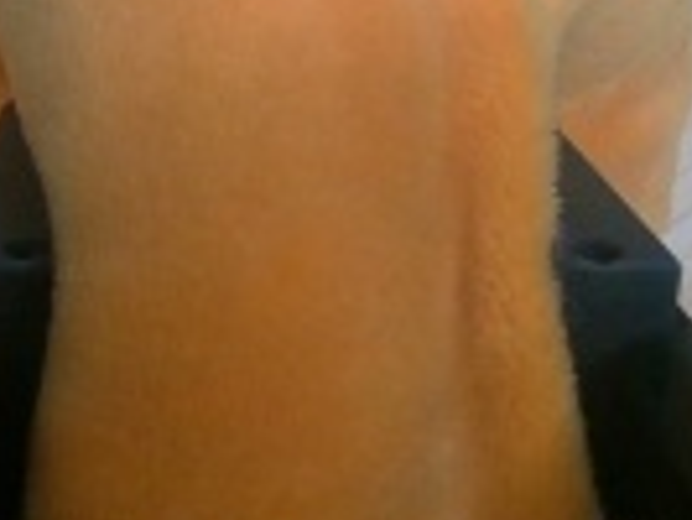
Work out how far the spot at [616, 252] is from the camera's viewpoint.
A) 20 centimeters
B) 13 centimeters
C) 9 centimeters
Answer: C
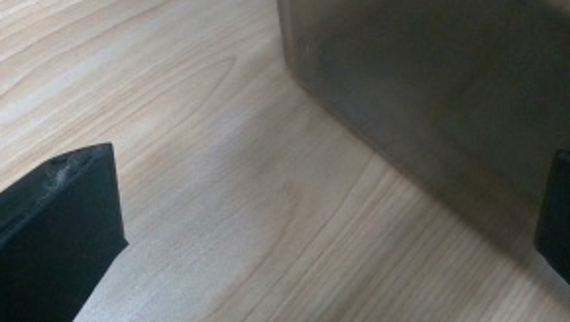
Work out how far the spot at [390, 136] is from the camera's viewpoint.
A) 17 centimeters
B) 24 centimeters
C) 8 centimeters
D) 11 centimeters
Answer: A
